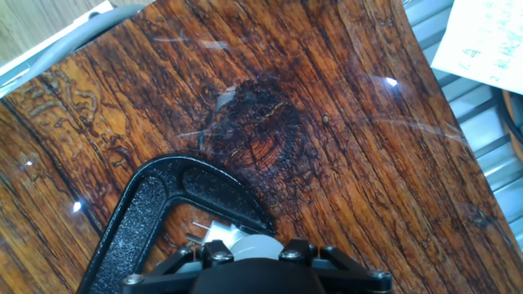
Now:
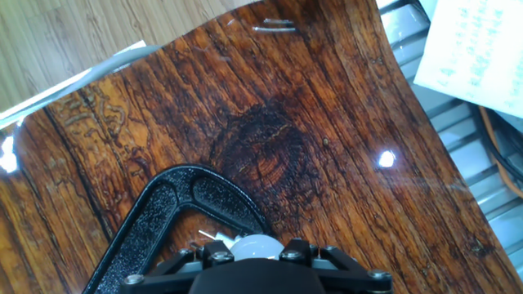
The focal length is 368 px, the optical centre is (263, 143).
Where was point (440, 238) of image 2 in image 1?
[442, 211]
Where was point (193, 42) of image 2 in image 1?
[167, 10]
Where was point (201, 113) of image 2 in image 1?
[184, 94]
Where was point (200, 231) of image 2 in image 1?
[195, 222]
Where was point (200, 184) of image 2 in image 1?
[190, 174]
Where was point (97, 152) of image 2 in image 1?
[72, 143]
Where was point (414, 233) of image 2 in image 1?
[416, 208]
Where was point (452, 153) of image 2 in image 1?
[463, 125]
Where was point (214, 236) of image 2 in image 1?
[209, 226]
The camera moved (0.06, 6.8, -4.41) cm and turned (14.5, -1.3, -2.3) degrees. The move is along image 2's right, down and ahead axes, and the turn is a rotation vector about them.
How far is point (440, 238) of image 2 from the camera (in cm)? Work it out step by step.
Match in image 1: (442, 211)
Lens distortion: small
Corrected for the turn = (442, 211) rotated by (-14.5, 1.3, 2.3) degrees = (464, 324)
Disparity in y = 324 - 238 = 86 px
Pixels from centre = 324 - 143 = 181 px
Depth = (focal length · move down - pixels from centre · move ahead) / disparity = (368 · 6.8 - 181 · (-4.41)) / 86 = (2502.4 - (-798.21)) / 86 = 3300.61 / 86 = 38.4 cm
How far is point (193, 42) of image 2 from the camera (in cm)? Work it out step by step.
Match in image 1: (167, 10)
Lens distortion: small
Corrected for the turn = (167, 10) rotated by (-14.5, 1.3, 2.3) degrees = (184, 106)
Disparity in y = 106 - 42 = 64 px
Pixels from centre = 106 - 143 = -37 px
Depth = (focal length · move down - pixels from centre · move ahead) / disparity = (368 · 6.8 - (-37) · (-4.41)) / 64 = (2502.4 - 163.17) / 64 = 2339.23 / 64 = 36.6 cm
